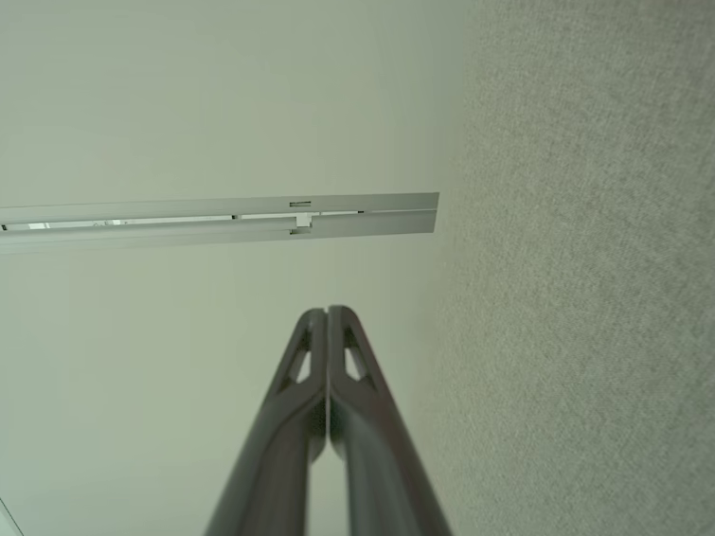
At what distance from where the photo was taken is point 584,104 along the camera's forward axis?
0.700ft

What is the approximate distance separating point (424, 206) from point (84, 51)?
559 millimetres

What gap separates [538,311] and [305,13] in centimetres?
56.0

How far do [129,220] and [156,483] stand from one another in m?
0.659

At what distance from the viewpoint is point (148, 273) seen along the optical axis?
2.544 feet

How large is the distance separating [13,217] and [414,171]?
2.128 feet

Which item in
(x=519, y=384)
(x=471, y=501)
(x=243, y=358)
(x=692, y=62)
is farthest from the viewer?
(x=243, y=358)

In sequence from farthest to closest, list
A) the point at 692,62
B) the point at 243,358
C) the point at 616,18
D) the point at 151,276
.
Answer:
1. the point at 243,358
2. the point at 151,276
3. the point at 616,18
4. the point at 692,62

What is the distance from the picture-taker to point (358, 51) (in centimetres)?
67.1

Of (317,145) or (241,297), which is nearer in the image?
(317,145)

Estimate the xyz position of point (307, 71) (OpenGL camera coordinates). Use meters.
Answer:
(-0.073, 0.281, -0.675)

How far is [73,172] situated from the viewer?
2.266ft

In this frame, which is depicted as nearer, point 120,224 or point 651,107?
point 651,107

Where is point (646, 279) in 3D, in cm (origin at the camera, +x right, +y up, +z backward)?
(10.3, -0.5, -17.8)

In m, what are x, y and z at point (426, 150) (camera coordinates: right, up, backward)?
(0.105, 0.183, -0.755)

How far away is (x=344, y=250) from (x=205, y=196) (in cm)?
25.1

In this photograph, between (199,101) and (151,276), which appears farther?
(151,276)

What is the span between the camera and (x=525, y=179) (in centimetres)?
26.6

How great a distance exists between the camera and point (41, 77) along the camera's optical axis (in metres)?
0.621

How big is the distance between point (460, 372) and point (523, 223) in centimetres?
14.2

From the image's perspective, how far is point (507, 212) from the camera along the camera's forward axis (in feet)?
0.939

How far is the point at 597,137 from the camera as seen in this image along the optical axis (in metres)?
0.205

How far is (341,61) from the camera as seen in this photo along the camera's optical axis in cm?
67.4
